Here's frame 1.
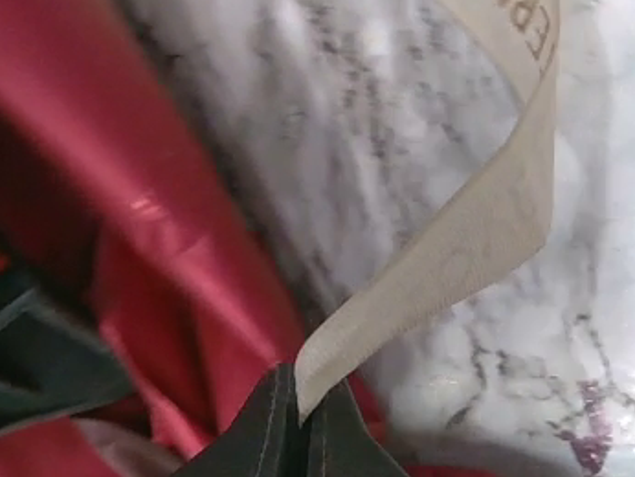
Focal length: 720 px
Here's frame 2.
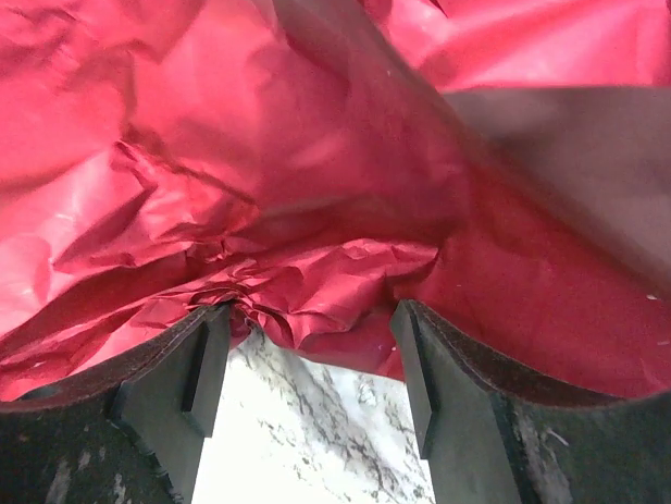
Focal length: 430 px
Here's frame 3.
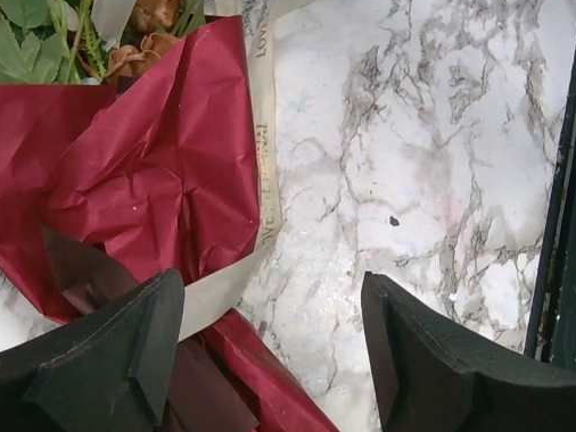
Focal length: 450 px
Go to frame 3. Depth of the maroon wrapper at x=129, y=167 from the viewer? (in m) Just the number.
0.258
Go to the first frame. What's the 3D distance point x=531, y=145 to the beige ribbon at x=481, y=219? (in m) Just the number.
0.021
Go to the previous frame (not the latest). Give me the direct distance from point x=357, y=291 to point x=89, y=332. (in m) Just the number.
0.094
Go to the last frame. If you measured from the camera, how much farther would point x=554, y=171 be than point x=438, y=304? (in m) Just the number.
0.079
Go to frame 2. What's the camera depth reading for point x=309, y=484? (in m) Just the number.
0.170
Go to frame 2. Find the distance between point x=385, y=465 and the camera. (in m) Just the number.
0.163
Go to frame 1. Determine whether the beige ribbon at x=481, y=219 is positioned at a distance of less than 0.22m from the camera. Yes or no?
yes
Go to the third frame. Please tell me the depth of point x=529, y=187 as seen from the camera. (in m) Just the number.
0.413
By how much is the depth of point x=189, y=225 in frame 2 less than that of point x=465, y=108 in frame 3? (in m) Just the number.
0.281
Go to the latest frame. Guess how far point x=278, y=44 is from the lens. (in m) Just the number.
0.386
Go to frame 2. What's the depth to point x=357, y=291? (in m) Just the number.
0.139
